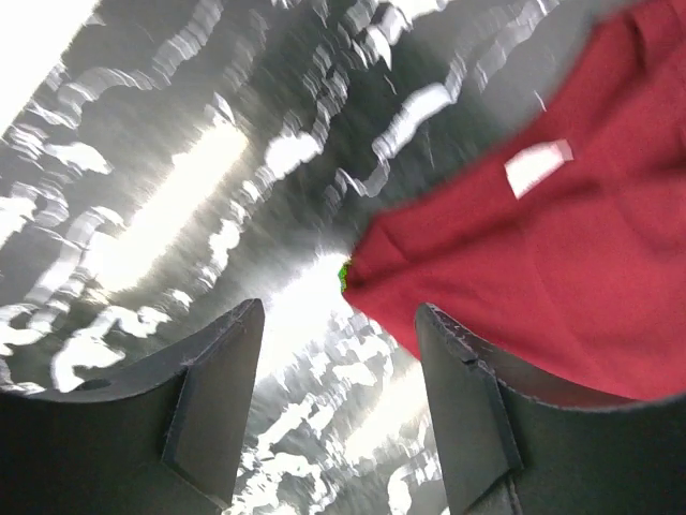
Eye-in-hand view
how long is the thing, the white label About 3.9 cm
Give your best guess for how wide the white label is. About 1.9 cm
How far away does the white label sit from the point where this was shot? About 23.0 cm
